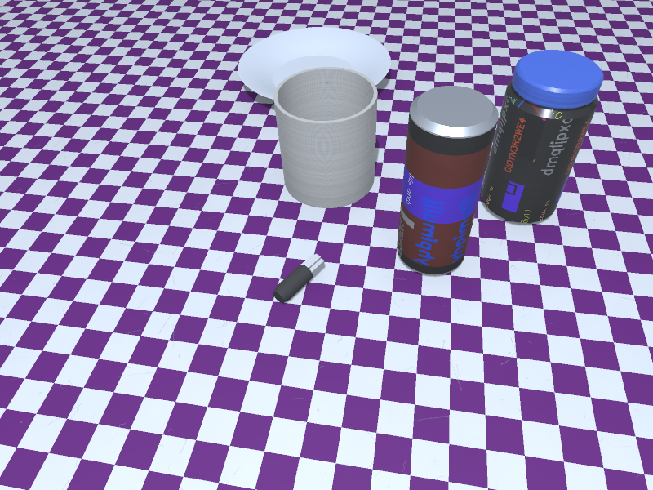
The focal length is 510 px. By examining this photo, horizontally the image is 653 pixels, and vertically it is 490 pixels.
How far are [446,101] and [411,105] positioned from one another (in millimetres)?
21

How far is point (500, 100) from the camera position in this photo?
0.546 metres

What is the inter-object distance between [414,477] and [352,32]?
51.3 cm

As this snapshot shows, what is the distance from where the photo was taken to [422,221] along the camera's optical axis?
0.349m

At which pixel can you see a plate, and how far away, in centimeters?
[310, 54], 62.2 centimeters

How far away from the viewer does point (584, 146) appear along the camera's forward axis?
1.602ft

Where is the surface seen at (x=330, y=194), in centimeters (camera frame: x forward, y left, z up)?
(43.3, -0.3, 4.3)

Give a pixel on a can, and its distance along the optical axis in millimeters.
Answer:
[443,175], 314 millimeters

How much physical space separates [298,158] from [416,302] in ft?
0.489

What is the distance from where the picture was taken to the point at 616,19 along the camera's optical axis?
663mm

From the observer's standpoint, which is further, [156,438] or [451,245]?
[451,245]

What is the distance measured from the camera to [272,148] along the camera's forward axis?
0.506 m

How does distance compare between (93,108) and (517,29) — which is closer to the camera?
(93,108)

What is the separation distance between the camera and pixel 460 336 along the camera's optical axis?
13.91 inches

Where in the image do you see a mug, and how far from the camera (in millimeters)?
(327, 147), 397 millimeters

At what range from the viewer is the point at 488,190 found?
420mm

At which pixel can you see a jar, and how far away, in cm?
(539, 133), 35.4 cm

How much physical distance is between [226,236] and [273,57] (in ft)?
0.936

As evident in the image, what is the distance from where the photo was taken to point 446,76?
584 millimetres

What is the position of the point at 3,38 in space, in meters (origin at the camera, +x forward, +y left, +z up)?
(0.696, 0.442, 0.282)

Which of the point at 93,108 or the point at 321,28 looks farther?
the point at 321,28
